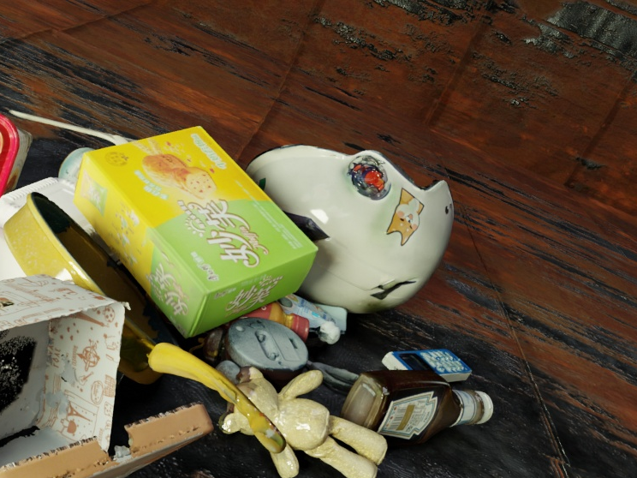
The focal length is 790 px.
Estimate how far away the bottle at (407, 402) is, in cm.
80.1
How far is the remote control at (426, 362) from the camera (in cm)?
95.4
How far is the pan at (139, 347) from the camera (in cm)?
63.4
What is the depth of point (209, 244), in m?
0.768
